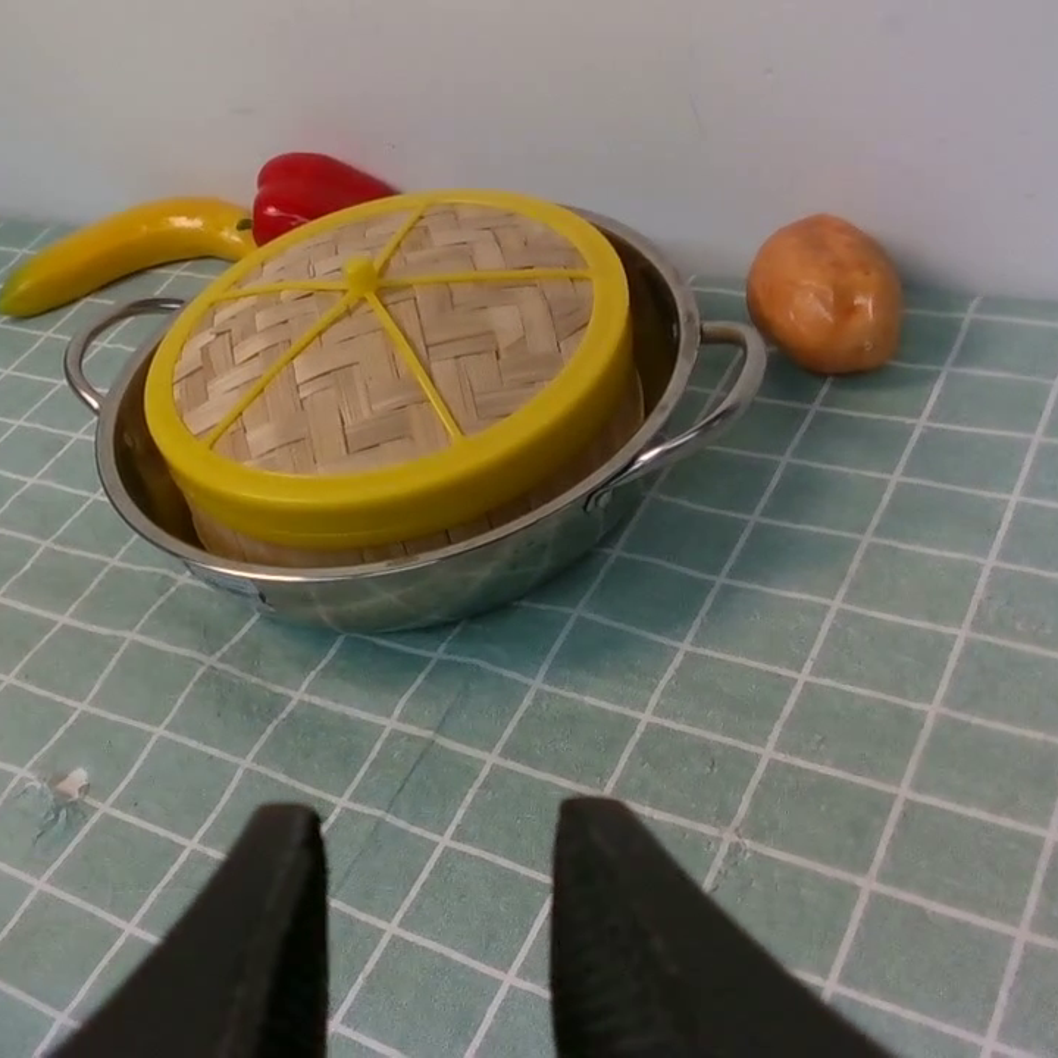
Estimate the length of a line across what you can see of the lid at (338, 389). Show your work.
Physical size ≈ 21.4 cm
Opposite edges: (163, 453), (626, 287)
Size in pixels = √((626 − 163)² + (453 − 287)²) = 492 px
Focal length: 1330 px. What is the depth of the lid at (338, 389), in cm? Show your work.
Distance from the camera = focal length × physical size / size in pixels = 1330 × 21.4 / 492 = 57.8 cm
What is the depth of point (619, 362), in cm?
55.3
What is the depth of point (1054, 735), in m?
0.469
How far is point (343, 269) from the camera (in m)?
0.622
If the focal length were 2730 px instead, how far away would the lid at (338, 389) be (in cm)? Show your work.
Distance from the camera = focal length × physical size / size in pixels = 2730 × 21.4 / 492 = 118.7 cm
